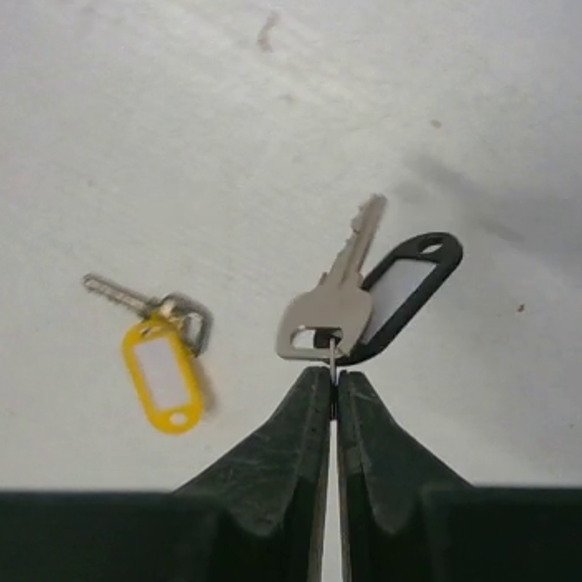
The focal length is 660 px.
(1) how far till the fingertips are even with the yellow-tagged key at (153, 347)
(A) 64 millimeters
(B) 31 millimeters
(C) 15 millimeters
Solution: A
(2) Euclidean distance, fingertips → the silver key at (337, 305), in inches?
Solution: 0.8 inches
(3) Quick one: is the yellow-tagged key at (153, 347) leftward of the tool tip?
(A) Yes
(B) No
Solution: A
